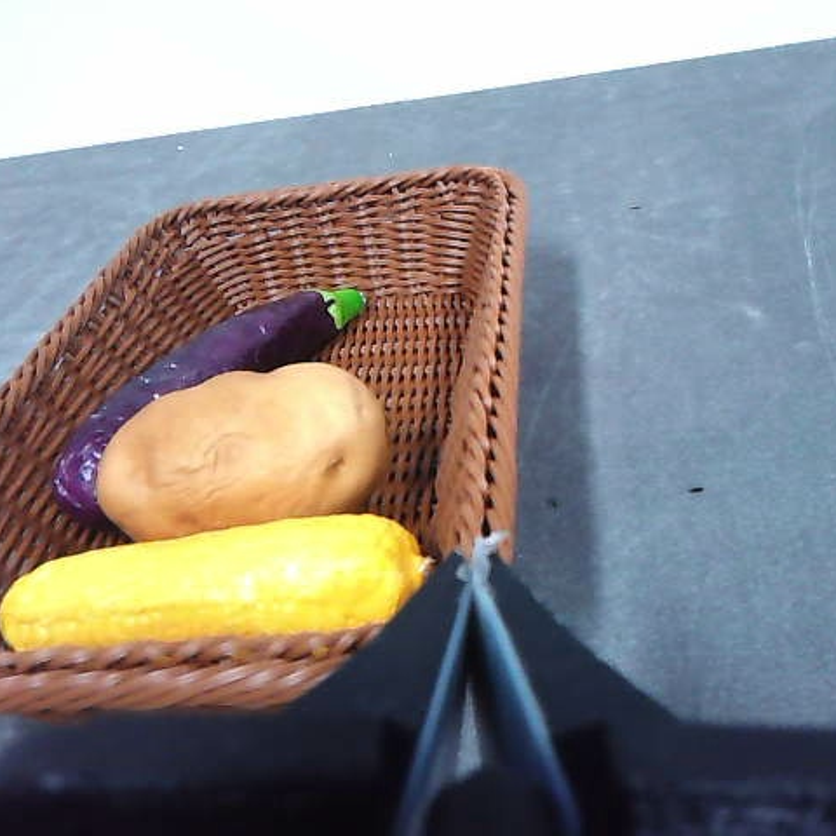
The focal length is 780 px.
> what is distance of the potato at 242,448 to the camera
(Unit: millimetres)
about 240 mm
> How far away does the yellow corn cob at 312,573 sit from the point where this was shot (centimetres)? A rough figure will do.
about 22 cm
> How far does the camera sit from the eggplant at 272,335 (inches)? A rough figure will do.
about 13 in
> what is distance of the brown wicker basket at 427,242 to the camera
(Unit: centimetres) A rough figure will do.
about 40 cm
